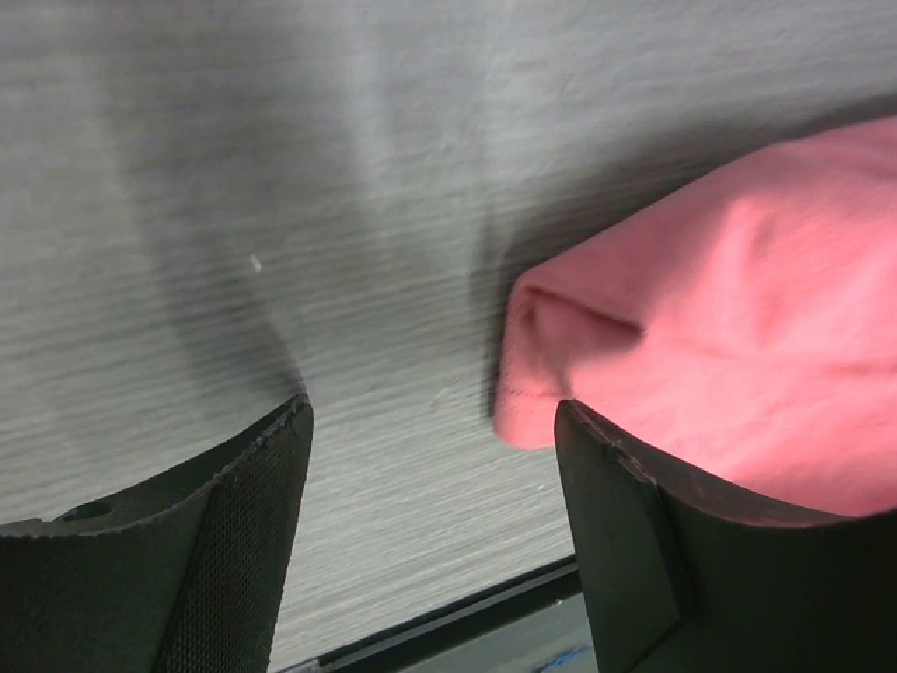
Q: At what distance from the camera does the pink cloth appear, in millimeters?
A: 129
